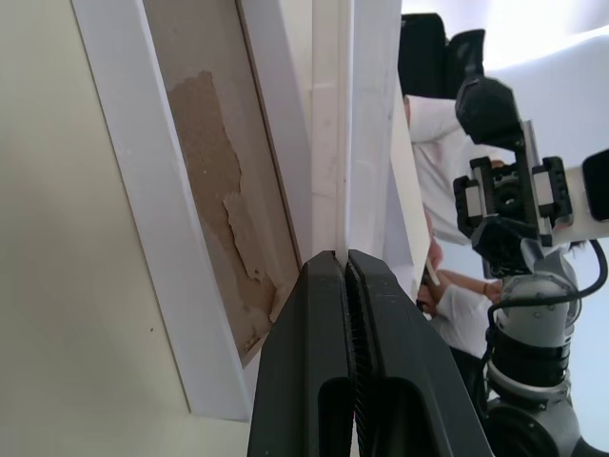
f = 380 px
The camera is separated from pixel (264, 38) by 20.4 cm.
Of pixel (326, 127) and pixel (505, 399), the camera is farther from pixel (505, 399).
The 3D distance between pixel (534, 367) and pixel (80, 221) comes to 33.8 cm.
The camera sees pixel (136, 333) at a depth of 10.3 cm.
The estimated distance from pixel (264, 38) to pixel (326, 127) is 14.3 cm.
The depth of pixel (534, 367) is 29.9 cm.
